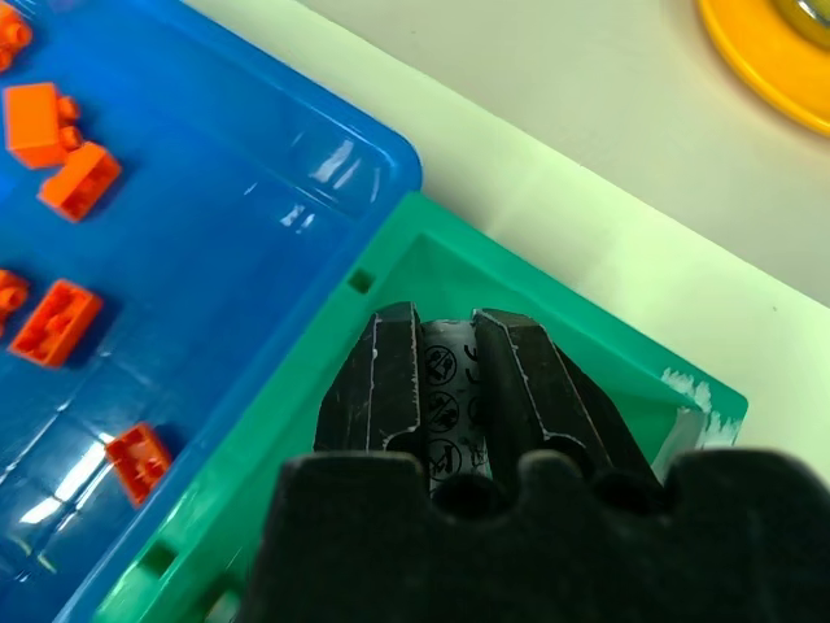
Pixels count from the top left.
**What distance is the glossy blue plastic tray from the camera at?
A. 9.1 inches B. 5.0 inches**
A

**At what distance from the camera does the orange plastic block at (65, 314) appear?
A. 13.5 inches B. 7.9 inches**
B

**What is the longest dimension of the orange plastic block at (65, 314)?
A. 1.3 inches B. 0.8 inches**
A

